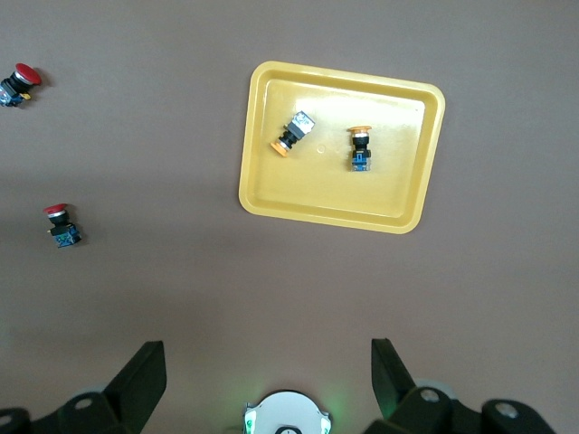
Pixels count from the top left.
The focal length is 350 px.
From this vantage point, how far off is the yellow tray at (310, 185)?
approximately 25.7 inches
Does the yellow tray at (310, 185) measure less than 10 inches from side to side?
no
